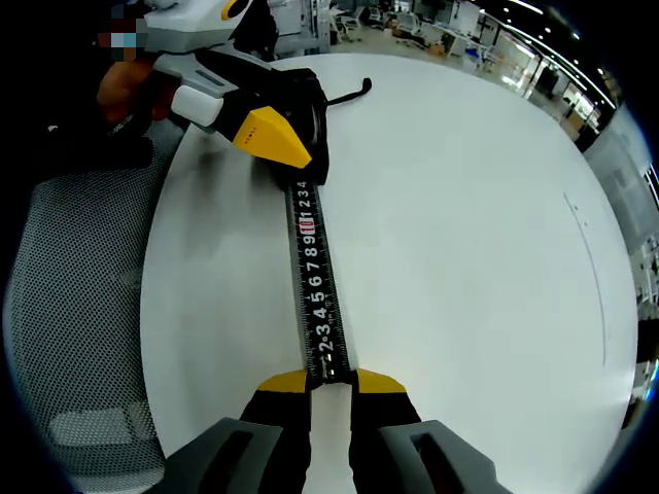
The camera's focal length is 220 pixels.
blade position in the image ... (308, 277)
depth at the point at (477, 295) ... 14.2 cm
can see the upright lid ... No
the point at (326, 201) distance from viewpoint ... 17.0 cm
